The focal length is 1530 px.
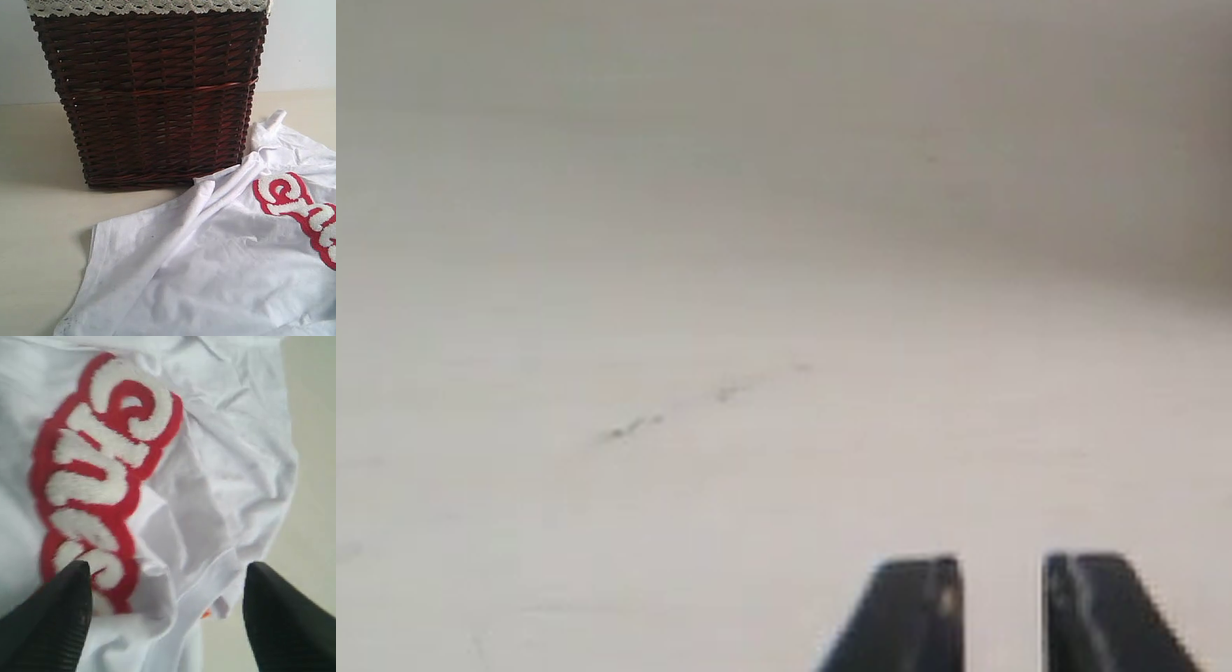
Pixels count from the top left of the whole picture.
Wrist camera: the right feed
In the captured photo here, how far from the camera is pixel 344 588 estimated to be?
13.16 inches

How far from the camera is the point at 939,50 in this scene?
53.8 cm

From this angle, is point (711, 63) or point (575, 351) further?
point (711, 63)

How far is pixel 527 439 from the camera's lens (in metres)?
0.372

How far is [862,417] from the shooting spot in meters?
0.378

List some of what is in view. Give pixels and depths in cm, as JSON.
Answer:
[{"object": "bare pale table", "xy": [465, 270], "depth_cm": 42.5}]

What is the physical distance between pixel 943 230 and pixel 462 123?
154 mm

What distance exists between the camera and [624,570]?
0.338 metres

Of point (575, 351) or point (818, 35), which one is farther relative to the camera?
point (818, 35)

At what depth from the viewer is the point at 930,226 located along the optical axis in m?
0.448

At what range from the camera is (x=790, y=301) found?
416mm

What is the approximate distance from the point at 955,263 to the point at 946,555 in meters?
0.116

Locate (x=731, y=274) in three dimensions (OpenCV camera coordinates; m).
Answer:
(-0.014, -0.017, 0.426)

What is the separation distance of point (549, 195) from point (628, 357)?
8.0 centimetres

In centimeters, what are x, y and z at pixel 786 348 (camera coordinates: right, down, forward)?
(0.1, 0.3, 40.0)

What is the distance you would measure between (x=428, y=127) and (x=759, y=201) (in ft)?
0.351

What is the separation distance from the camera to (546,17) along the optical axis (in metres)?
0.547

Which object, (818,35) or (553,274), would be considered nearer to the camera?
(553,274)
